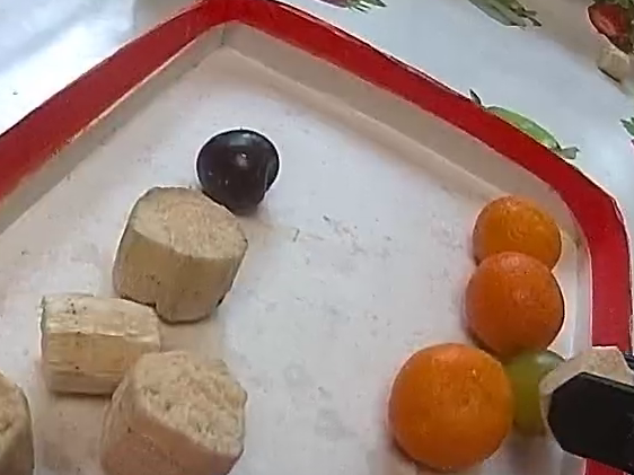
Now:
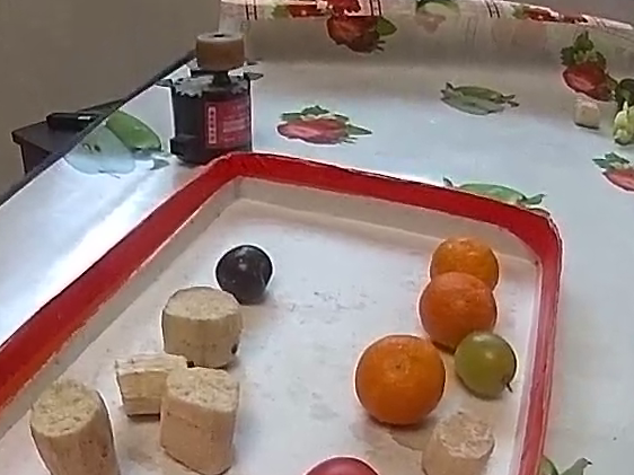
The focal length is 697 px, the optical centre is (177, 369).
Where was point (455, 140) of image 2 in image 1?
[477, 45]
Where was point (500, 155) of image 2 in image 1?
[525, 79]
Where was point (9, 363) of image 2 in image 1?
out of view
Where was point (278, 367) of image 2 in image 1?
[272, 332]
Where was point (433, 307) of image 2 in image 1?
[490, 296]
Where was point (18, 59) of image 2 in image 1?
out of view
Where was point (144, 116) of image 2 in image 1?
out of view
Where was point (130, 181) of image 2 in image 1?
out of view
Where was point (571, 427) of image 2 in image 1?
out of view
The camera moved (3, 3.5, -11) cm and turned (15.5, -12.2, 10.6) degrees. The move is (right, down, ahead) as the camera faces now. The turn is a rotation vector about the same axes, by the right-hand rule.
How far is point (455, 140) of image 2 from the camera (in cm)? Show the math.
Match in image 1: (477, 45)
Lens distortion: too large to triangulate
Depth by eye ≈ 51.0 cm
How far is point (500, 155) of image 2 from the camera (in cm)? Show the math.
Match in image 1: (525, 79)
Lens distortion: too large to triangulate
Depth by eye ≈ 48.7 cm
